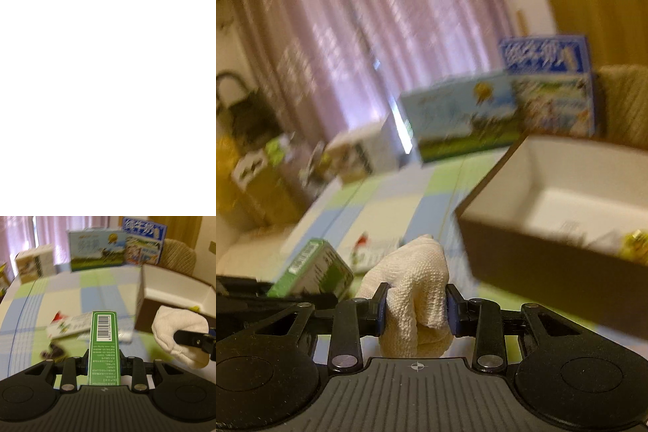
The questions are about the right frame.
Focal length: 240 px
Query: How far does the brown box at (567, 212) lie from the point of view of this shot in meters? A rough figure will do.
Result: 0.38
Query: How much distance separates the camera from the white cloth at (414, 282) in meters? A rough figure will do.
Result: 0.12
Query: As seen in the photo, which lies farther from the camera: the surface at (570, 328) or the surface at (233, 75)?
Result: surface at (233, 75)
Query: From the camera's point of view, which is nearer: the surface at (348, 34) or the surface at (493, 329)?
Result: surface at (493, 329)
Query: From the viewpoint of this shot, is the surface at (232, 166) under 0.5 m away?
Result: No.
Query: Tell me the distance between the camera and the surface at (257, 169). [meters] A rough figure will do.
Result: 1.32
